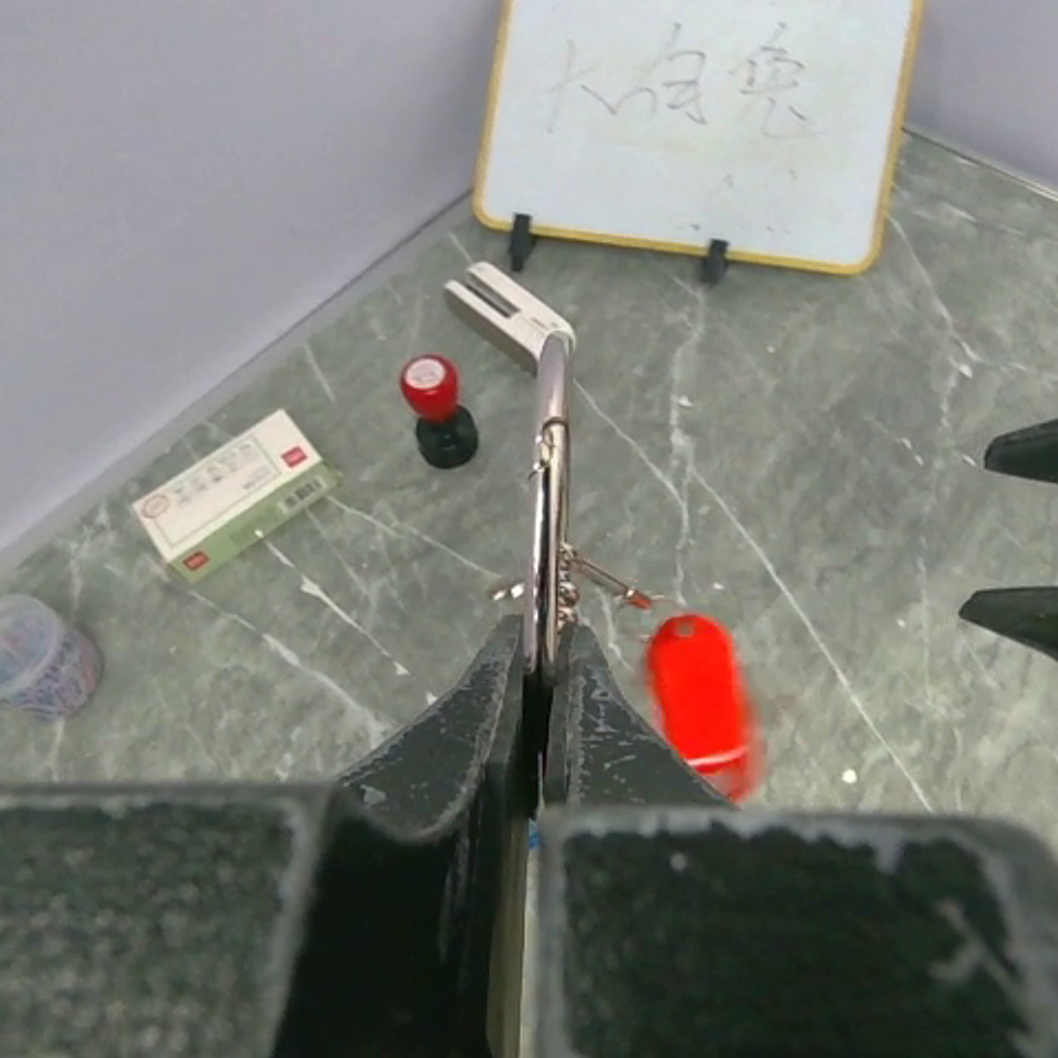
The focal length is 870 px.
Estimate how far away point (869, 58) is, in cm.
60.4
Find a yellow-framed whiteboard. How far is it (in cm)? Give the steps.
Position in the image: (675, 126)
Opposite edges: (489, 86), (900, 140)
Apparent size = √((900 - 489)² + (140 - 86)²) = 415 px
Physical size ≈ 30.1 cm
Depth = focal length · physical size / apparent size = 870 · 30.1 / 415 = 63.1 cm
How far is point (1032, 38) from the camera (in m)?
0.659
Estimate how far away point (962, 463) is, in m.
0.554
